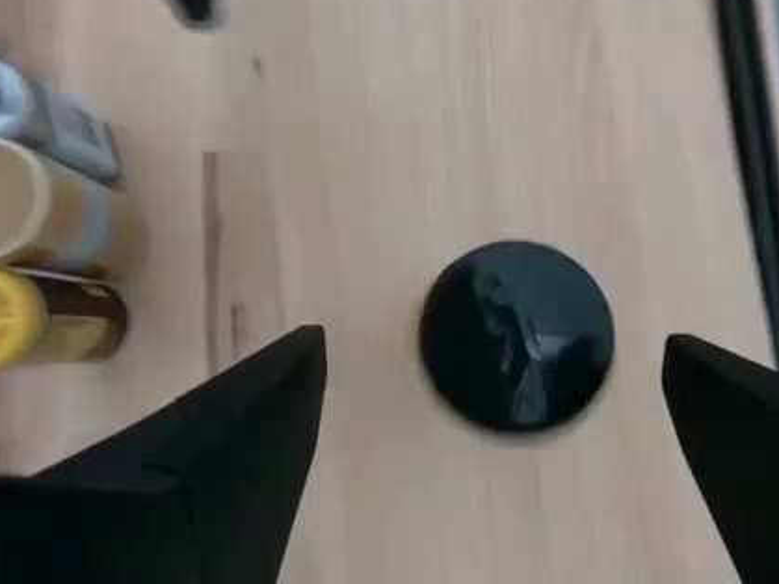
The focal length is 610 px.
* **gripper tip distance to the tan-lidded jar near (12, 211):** 10.8 inches
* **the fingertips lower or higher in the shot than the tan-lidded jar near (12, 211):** lower
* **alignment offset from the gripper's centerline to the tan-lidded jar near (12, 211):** left: 8.3 inches and down: 0.9 inches
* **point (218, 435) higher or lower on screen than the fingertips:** lower
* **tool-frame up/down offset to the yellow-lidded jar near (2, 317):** down: 2.6 inches
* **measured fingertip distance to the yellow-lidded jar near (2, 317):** 10.5 inches
